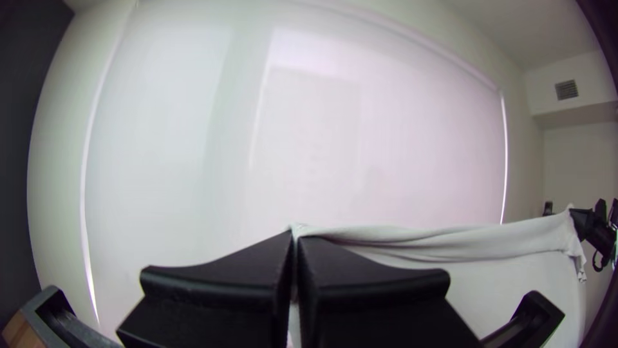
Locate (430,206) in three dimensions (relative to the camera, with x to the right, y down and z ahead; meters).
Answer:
(0.484, 0.107, 0.683)

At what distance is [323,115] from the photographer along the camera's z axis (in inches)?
25.07

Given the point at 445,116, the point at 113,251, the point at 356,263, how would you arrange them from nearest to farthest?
the point at 356,263 → the point at 113,251 → the point at 445,116

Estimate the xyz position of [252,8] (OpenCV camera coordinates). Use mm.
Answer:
(-151, -592, 609)

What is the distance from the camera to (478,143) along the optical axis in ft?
2.372

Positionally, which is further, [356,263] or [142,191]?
[142,191]

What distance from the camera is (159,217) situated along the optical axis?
1.872 ft

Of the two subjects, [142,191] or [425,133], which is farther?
[425,133]

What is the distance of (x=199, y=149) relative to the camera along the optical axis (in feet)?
1.942

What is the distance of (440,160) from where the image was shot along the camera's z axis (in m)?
0.691

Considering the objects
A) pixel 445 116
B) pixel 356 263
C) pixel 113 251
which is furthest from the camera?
pixel 445 116

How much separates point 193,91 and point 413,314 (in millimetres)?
707

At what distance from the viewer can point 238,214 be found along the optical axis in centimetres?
60.2

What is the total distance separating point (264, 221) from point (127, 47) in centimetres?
83.0

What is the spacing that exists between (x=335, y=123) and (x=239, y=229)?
16.26 inches

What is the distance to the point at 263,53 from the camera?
0.615 metres

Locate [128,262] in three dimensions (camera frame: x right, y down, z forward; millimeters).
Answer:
(-557, 288, 548)

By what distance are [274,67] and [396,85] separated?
1.366ft

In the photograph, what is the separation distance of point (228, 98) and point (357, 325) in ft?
2.155

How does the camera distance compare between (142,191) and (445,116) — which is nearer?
(142,191)

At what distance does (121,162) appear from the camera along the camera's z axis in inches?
21.88

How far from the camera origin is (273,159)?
0.618 meters

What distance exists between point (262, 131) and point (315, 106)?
0.562 ft
